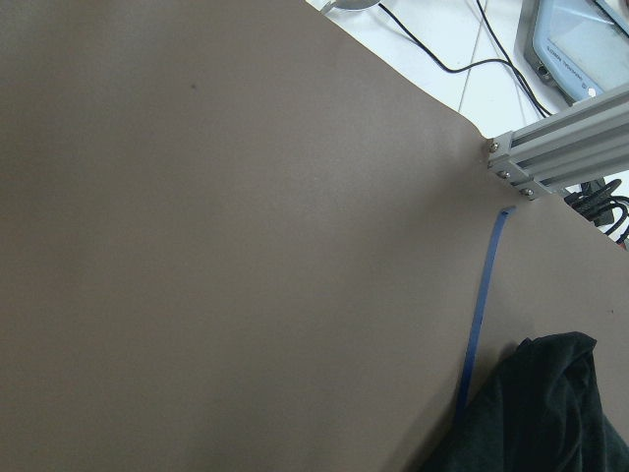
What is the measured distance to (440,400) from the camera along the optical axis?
34.7cm

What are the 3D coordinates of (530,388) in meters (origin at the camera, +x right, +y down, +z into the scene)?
(0.158, 0.110, 0.335)

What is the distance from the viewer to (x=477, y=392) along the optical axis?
36.7 cm

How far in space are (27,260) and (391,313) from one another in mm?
233

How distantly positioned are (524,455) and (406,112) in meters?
0.277

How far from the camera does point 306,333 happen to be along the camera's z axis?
0.301 m

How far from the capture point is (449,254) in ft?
1.235

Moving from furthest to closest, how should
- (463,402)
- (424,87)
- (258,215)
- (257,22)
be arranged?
1. (424,87)
2. (463,402)
3. (257,22)
4. (258,215)

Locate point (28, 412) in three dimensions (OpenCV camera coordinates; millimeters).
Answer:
(-139, 84, 221)

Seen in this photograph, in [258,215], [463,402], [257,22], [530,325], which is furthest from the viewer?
[530,325]

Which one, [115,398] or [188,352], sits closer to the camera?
[115,398]

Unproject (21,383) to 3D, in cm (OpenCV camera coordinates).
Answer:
(-14.3, 7.1, 22.1)

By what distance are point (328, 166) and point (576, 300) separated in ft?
0.973

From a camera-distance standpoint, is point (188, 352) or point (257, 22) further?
point (257, 22)

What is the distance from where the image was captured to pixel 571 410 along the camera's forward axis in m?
0.328

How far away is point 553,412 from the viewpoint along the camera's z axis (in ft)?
1.057

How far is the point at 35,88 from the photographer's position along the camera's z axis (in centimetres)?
24.8

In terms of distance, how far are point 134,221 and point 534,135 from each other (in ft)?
1.047

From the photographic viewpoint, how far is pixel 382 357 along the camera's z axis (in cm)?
32.6

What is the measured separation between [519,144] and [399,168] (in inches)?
4.55

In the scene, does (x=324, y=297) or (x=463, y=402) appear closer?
(x=324, y=297)

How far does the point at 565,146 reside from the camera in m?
0.362
